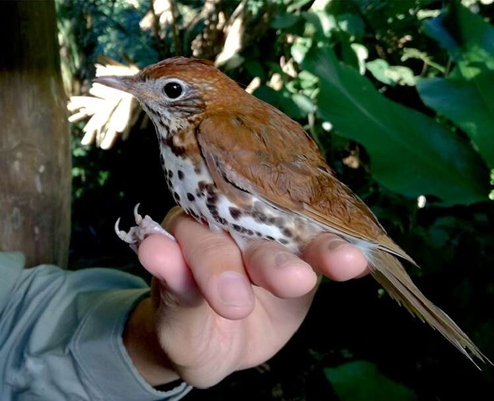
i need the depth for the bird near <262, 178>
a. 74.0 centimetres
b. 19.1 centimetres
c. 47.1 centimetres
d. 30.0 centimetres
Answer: d. 30.0 centimetres
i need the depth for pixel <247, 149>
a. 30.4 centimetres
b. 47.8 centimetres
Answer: a. 30.4 centimetres
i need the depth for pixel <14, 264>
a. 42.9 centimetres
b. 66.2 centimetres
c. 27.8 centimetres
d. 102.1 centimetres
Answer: a. 42.9 centimetres
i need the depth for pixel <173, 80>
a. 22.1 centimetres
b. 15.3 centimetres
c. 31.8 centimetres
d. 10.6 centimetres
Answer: c. 31.8 centimetres
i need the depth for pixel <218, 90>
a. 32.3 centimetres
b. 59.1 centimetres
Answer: a. 32.3 centimetres
